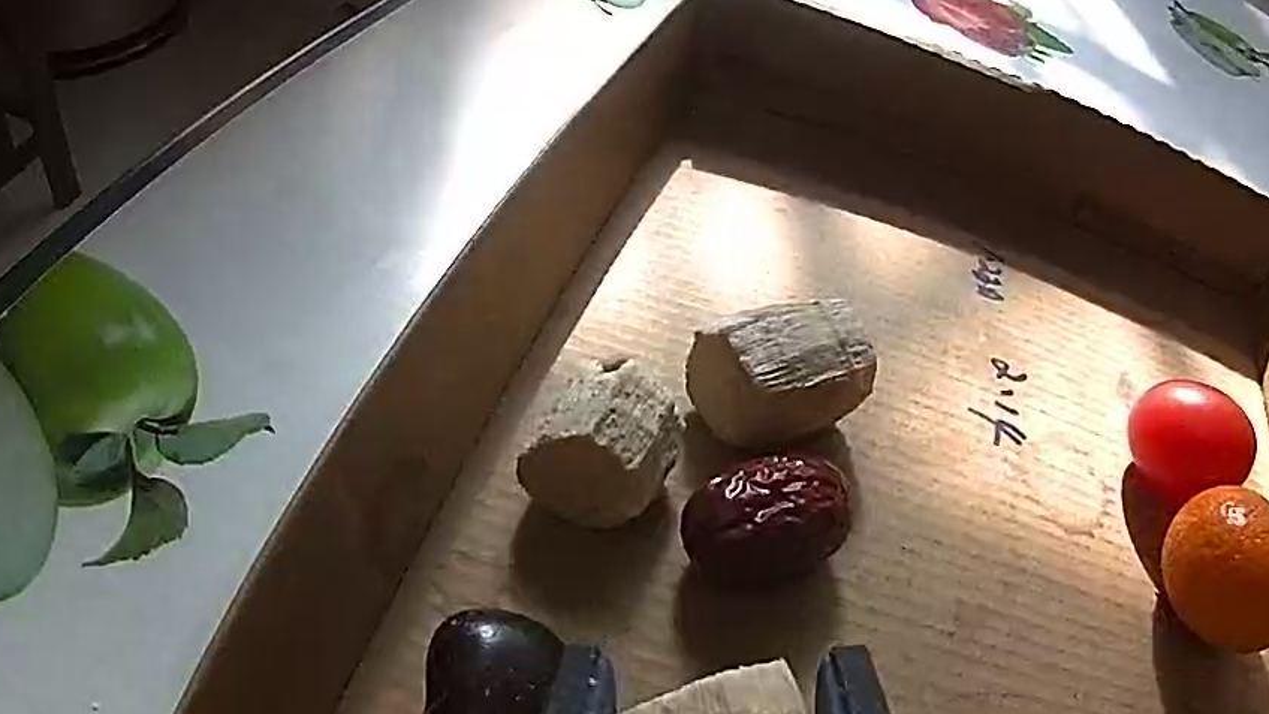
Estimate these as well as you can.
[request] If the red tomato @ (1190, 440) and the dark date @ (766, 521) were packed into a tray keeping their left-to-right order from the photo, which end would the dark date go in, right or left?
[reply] left
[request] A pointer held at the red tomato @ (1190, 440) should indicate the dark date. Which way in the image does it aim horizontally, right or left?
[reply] left
